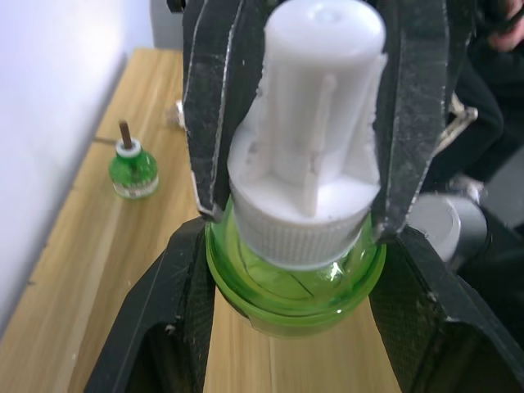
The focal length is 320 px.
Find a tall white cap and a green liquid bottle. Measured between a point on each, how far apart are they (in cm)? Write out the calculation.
Tall white cap: pixel (314, 164), depth ≈ 5.3 cm
Green liquid bottle: pixel (294, 282), depth ≈ 6.6 cm
Offset across the image ≈ 2.3 cm
Depth offset = 6.6 - 5.3 = 1.3 cm
Straight-line distance = √(offset across the image² + depth offset²) = √(2.3² + 1.3²) = 2.6 cm
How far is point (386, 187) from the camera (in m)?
0.061
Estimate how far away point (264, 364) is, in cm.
22.1
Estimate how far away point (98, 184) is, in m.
0.319
